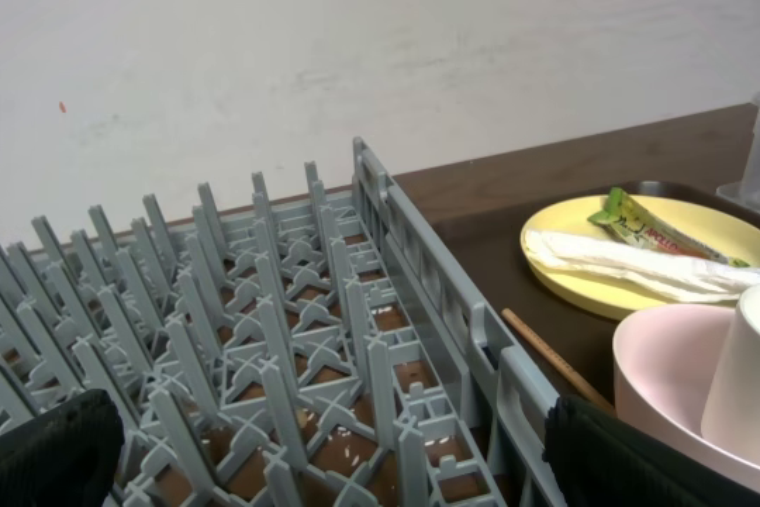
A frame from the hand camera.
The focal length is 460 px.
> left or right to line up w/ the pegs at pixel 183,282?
left
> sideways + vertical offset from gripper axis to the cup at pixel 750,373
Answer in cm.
right by 18.2, then down by 6.1
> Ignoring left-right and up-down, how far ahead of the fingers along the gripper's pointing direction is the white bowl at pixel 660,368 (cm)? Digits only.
14.3
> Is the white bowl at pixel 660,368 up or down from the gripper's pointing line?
down
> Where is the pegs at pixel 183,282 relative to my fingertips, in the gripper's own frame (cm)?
left by 10.3, then down by 8.4, then forward by 20.4
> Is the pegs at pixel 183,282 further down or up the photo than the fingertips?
up
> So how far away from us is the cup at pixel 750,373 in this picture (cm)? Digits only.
19.7
